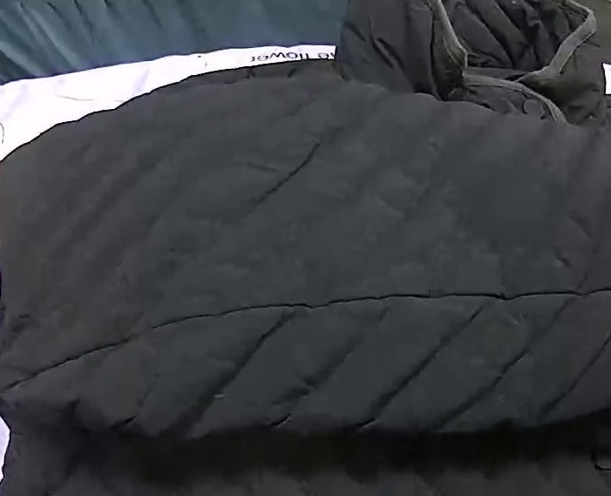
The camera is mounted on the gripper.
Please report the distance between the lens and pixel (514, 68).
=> About 37.6 centimetres.
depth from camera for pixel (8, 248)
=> It's about 22.6 centimetres away.
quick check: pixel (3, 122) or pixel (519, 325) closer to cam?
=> I'd say pixel (519, 325).
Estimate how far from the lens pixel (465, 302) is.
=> I'd estimate 20.1 centimetres.
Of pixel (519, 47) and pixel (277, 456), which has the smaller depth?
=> Pixel (277, 456) is closer to the camera.
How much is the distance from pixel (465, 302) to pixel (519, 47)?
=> I get 26.8 centimetres.
